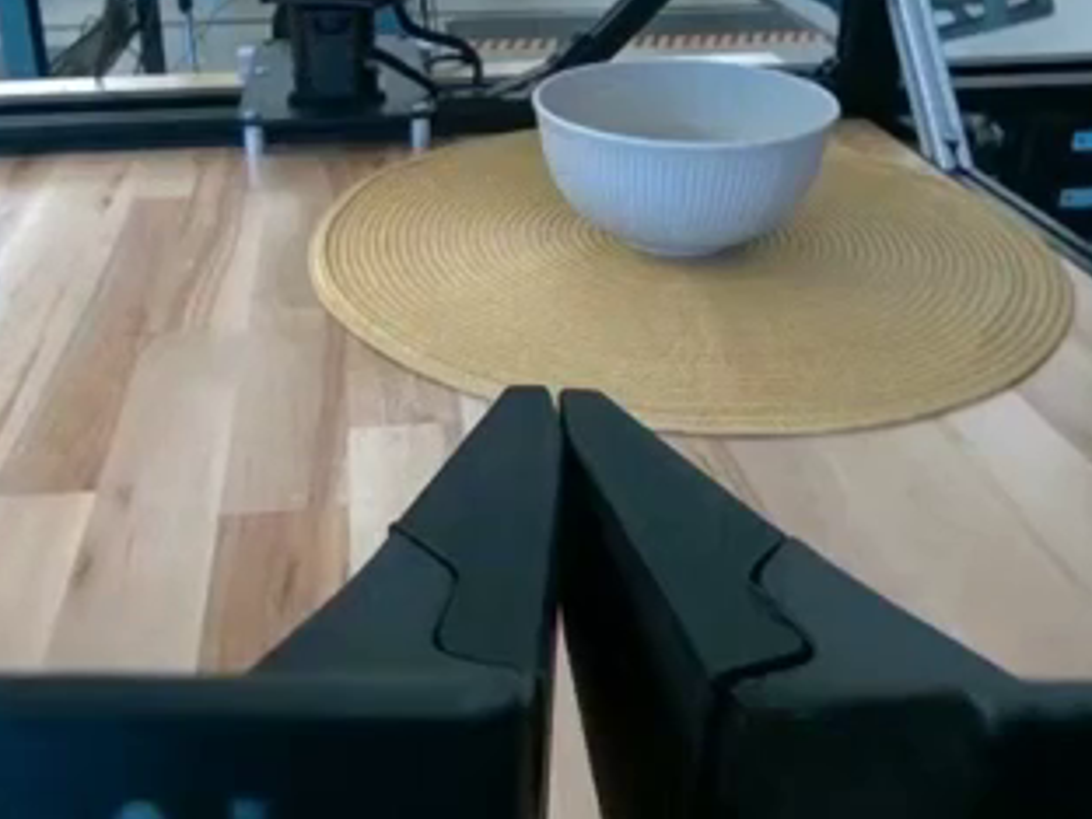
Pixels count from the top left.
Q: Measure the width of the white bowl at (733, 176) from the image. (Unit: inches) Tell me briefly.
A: The white bowl at (733, 176) is approximately 5.1 in in width.
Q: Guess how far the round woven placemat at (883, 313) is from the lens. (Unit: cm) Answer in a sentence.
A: The depth of the round woven placemat at (883, 313) is 52.1 cm.
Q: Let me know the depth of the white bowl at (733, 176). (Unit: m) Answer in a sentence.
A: Relative to the camera, the white bowl at (733, 176) sits at a depth of 0.523 m.
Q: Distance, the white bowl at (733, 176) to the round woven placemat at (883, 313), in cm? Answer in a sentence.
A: distance from the white bowl at (733, 176) to the round woven placemat at (883, 313) is roughly 9.4 cm
